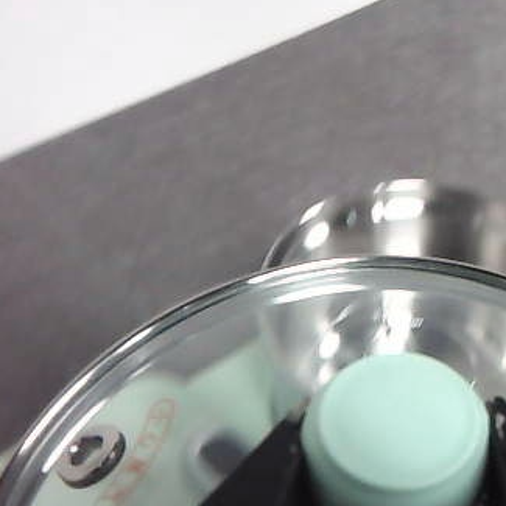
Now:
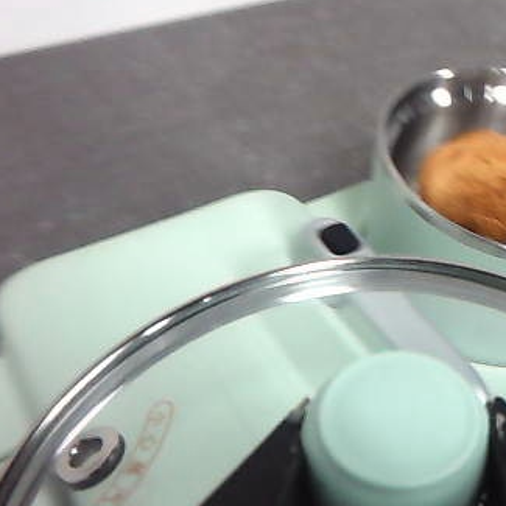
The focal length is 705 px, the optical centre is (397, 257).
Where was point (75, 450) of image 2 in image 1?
moved
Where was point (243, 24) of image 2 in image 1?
[116, 133]
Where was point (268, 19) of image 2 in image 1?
[144, 122]
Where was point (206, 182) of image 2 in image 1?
[89, 345]
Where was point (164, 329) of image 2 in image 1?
moved
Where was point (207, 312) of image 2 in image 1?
moved
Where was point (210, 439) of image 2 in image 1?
out of view
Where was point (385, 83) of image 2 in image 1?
[283, 175]
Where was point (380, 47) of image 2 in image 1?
[273, 133]
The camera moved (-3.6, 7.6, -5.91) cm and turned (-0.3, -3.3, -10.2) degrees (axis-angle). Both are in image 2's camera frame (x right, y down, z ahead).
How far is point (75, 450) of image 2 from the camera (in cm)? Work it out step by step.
Match in image 1: it moved, so can't triangulate
Depth by eye ≈ 16.5 cm
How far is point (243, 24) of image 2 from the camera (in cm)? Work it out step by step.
Match in image 1: (116, 133)
Lens distortion: small
With the camera's turn undone = (116, 133) rotated by (0.3, 3.3, 10.2) degrees = (188, 88)
Disparity in y = 88 − 24 = 64 px
Pixels from centre = 88 − 257 = -169 px
Depth = (focal length × move down − pixels from centre × move ahead) ÷ disparity = (705 × 7.6 − (-169) × (-5.91)) ÷ 64 = (5358 − 998.79) ÷ 64 = 4359.21 ÷ 64 = 68.1 cm
